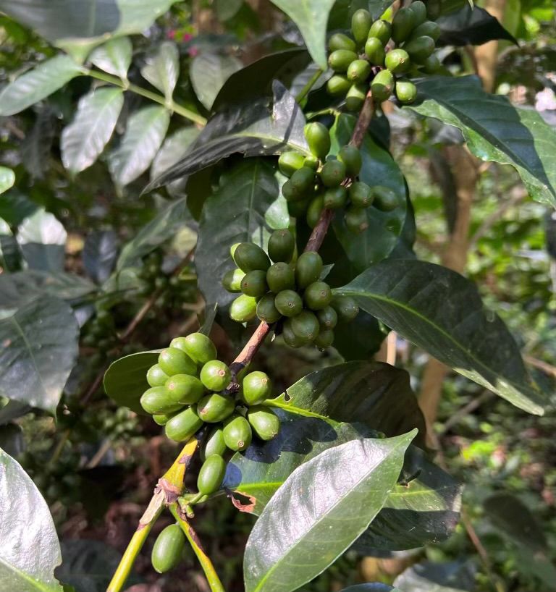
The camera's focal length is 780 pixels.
depth at the point at [120, 11] (m) = 0.176
depth at the glossy green leaf at [447, 324] (m) = 0.282
depth at the cluster of green coffee cherries at [286, 292] (m) = 0.244
depth at the green coffee cherry at [168, 548] (m) = 0.232
